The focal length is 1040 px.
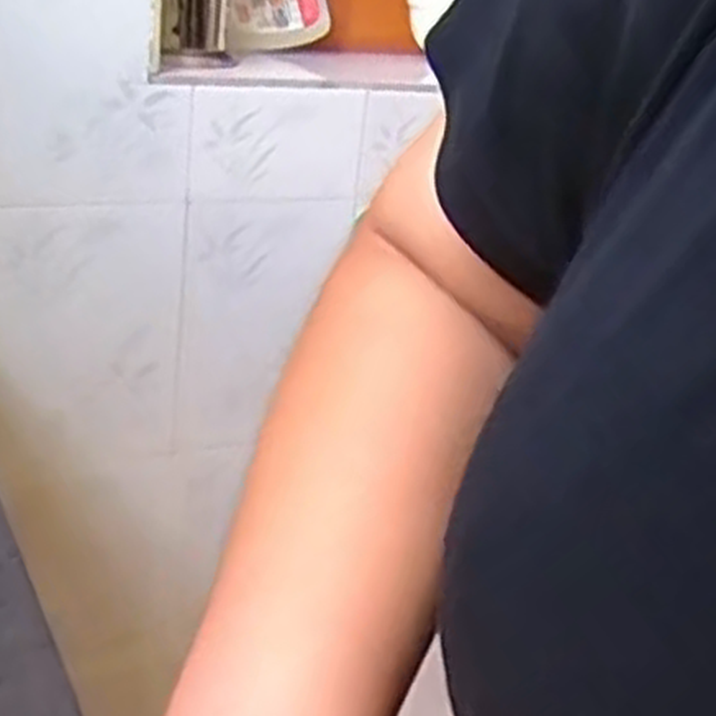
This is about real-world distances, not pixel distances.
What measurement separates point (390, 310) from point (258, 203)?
817 mm

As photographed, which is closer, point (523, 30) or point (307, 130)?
point (523, 30)

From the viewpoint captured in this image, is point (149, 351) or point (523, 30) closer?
point (523, 30)

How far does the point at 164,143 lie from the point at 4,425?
331 mm

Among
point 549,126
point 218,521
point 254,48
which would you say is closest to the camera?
point 549,126

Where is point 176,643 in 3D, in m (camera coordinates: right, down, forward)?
(-0.228, 0.357, 1.306)

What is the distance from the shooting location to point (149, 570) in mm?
1255

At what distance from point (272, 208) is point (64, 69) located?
0.260 metres

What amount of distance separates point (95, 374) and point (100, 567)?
256mm

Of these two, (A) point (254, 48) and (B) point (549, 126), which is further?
(A) point (254, 48)

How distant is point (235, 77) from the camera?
3.609ft

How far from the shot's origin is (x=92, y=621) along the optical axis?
122.4 cm

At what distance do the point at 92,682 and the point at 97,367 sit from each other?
403mm

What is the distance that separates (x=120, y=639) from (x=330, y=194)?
58.9 cm

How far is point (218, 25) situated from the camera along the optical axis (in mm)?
1117

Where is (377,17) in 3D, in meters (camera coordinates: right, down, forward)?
(0.025, -0.439, 1.323)

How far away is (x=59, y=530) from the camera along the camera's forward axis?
115.4cm

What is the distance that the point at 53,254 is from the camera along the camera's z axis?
104.4 centimetres

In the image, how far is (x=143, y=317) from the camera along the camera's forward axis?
1.106m

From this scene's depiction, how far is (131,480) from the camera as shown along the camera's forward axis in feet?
3.898

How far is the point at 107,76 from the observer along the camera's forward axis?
1.101 metres

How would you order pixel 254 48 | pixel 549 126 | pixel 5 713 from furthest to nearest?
pixel 254 48 → pixel 5 713 → pixel 549 126

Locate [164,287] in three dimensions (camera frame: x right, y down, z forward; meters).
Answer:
(-0.207, -0.075, 1.106)
